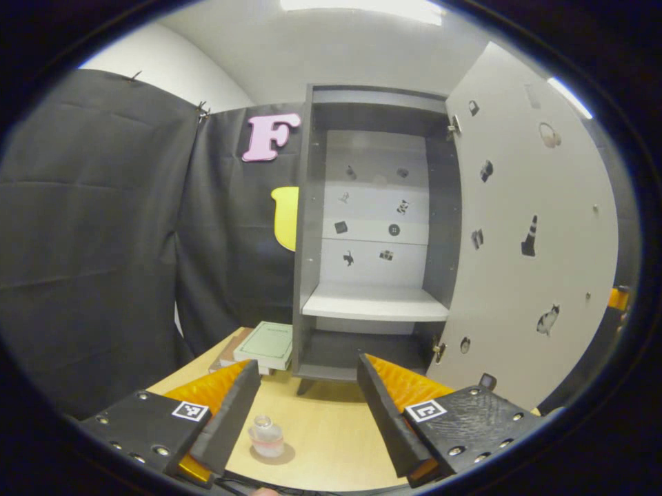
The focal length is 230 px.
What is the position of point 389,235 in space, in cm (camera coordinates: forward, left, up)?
(75.0, -20.7, 5.1)

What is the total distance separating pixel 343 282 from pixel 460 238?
17.36 inches

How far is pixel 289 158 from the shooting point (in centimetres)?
93.9

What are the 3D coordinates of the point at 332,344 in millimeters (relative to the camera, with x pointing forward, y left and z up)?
(664, -12, -359)

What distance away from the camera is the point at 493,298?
292mm

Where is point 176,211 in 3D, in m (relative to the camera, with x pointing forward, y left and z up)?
(0.933, 0.796, 0.227)

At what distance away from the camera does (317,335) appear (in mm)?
717

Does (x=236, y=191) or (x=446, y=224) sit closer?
(x=446, y=224)

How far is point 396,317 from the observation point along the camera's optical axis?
1.555 feet

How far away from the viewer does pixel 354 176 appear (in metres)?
0.752

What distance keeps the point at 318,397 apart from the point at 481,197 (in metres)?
0.729

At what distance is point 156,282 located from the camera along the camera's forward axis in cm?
78.3

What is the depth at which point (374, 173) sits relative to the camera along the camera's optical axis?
0.745 meters

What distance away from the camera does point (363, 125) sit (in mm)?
659

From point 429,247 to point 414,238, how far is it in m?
0.068

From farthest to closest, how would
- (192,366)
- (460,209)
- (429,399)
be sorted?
(192,366)
(460,209)
(429,399)

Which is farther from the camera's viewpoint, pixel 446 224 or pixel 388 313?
pixel 446 224

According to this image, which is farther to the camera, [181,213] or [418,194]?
[181,213]

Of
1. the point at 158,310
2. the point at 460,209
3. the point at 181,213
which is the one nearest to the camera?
the point at 460,209

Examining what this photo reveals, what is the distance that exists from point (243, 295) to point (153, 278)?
458 millimetres

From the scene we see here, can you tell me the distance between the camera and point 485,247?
0.343 m

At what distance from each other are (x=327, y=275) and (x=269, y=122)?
92.6cm

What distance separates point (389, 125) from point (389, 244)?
475mm
